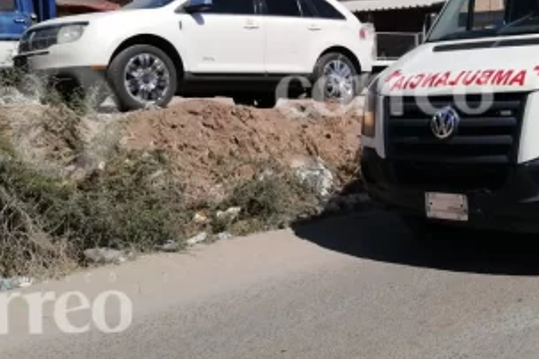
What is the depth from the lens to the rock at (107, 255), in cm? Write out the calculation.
Edges: (83, 255), (127, 255)
Actual size across the view ≈ 31.3 cm
Size in pixels = 127 - 83 = 44 px
Focal length ≈ 870 px
Depth = focal length × actual size / size in pixels = 870 × 31.3 / 44 = 618.9 cm
